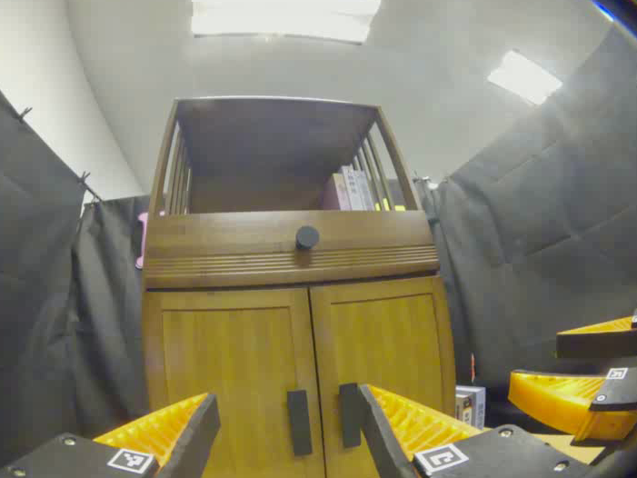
how far away is the spot at (388, 279) from the camera in this shot
A: 55 mm
B: 540 mm
C: 118 mm
D: 252 mm
=> B
What's the length of the vector from the spot at (159, 433) to the spot at (388, 279)?
A: 1082 mm
B: 2334 mm
C: 501 mm
D: 232 mm
=> C
Camera-wise, the spot at (389, 436) or the spot at (179, 394), which is closer?
A: the spot at (179, 394)
B: the spot at (389, 436)
=> B
Depth comparison between the spot at (137, 305) and the spot at (159, 433): which is farther?
A: the spot at (159, 433)
B: the spot at (137, 305)
=> B
Length of the straight line joining the spot at (359, 453) and the spot at (179, 394)?
A: 115 mm
B: 67 mm
C: 344 mm
D: 199 mm
=> C
Where along the depth axis is the spot at (359, 453), counting from the camera?
A: 815 mm
B: 390 mm
=> B
